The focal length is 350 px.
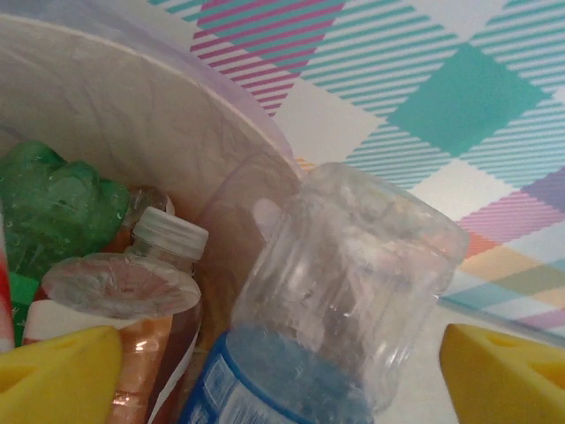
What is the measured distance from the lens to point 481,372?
0.249 feet

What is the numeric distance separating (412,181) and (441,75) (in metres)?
0.132

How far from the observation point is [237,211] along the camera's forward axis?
0.228 metres

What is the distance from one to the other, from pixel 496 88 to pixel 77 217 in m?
0.301

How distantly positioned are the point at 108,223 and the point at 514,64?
0.290m

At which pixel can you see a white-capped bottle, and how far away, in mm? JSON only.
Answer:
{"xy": [168, 234], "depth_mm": 176}

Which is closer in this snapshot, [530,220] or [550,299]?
[530,220]

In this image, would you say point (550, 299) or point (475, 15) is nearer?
point (475, 15)

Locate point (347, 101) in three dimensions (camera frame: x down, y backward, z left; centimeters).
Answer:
(-9.6, -29.6, -6.0)

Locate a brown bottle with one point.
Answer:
(119,287)

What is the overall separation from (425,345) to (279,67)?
0.478 meters

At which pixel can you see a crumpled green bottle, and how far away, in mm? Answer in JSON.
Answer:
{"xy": [53, 203], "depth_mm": 158}

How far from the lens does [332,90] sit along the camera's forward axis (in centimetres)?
28.9

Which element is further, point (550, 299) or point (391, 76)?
point (550, 299)

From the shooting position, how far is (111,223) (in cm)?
18.1

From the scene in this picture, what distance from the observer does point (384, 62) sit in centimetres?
26.1

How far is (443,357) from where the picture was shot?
0.303 feet

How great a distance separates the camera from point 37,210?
0.499 ft

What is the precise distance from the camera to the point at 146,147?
215 millimetres

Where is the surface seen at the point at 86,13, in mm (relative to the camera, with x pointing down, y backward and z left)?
(-92, -157, 87)
